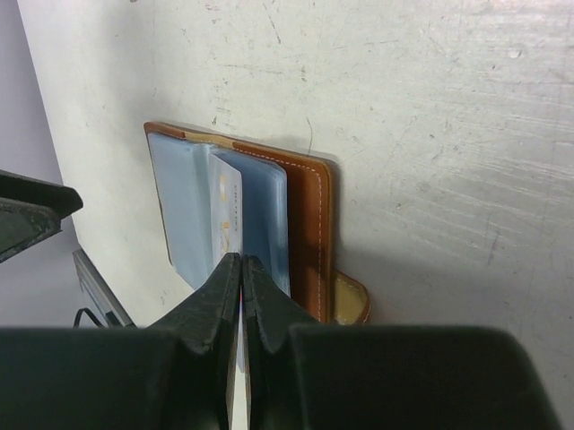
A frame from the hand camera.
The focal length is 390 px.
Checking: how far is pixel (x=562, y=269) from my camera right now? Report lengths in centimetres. 9.4 centimetres
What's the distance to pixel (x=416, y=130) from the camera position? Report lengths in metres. 0.110 metres
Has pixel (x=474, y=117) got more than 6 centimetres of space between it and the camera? yes
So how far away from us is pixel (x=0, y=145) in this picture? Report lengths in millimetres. 548 millimetres
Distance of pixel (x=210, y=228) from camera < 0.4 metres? yes
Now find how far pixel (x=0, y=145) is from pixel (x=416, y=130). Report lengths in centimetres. 64.9 centimetres
